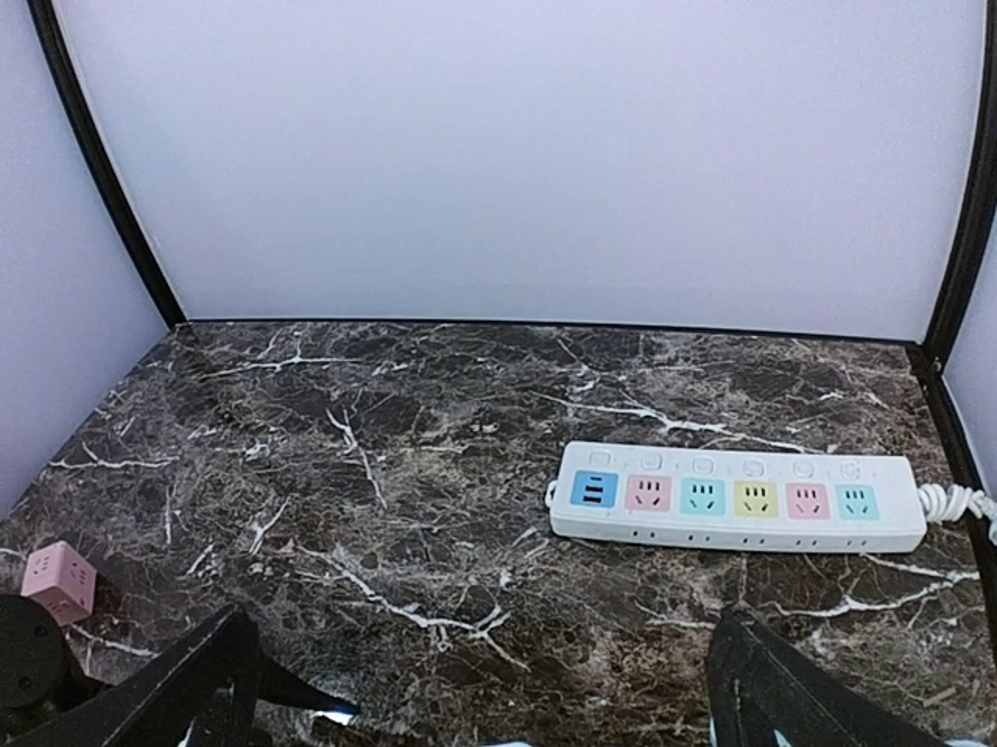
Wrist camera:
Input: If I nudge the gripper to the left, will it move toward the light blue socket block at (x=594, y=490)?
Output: no
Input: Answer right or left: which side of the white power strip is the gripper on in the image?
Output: left
